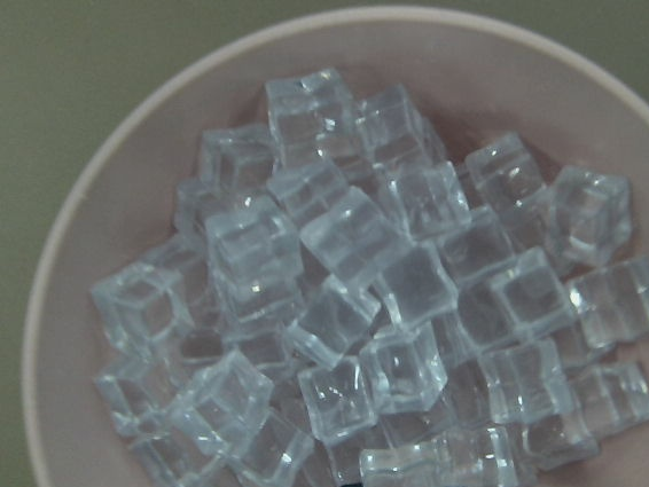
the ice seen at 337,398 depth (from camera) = 17.9 centimeters
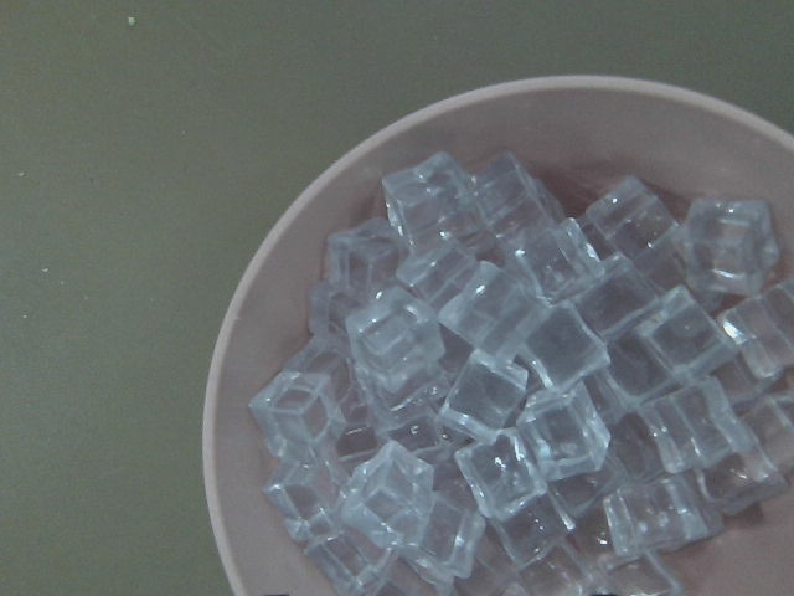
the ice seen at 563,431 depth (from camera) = 18.9 centimeters
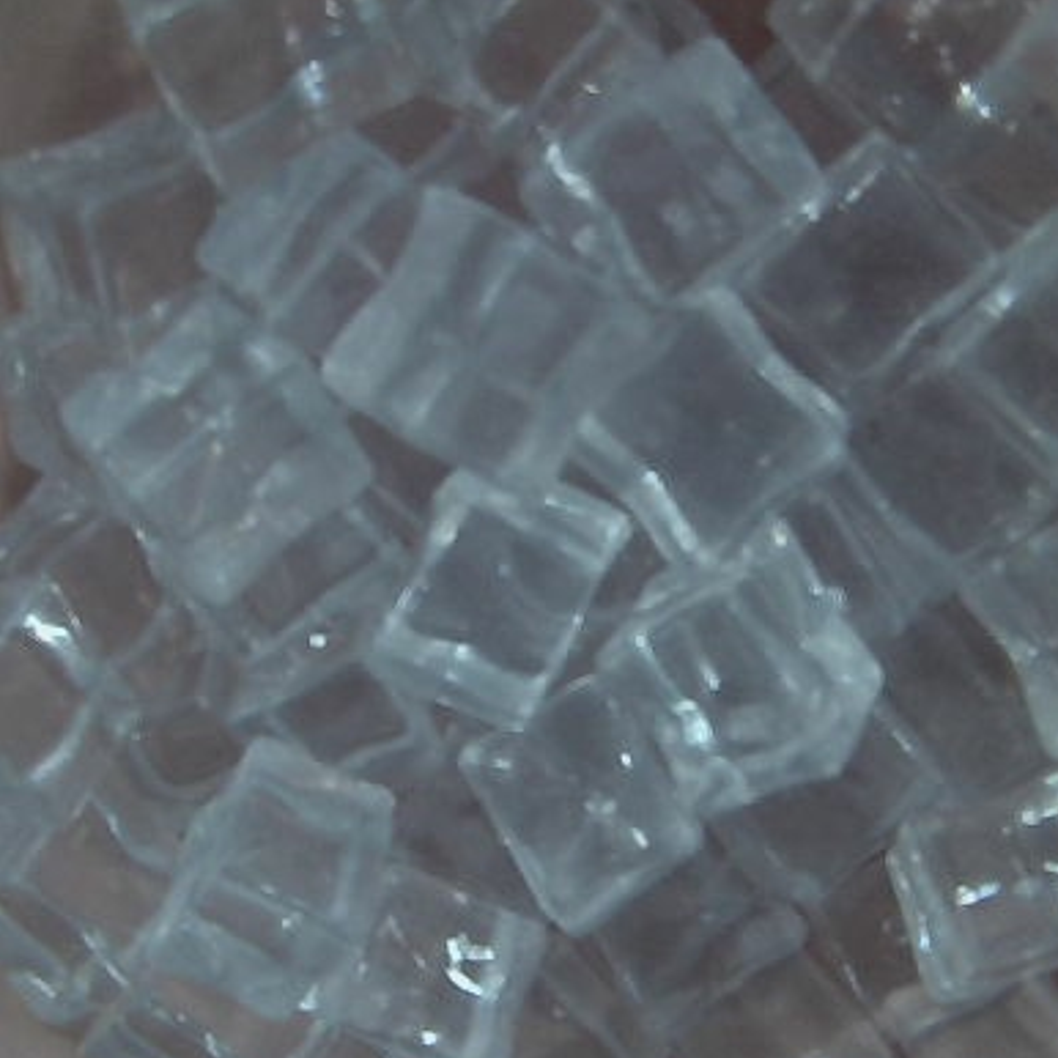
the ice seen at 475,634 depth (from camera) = 14.5 centimeters
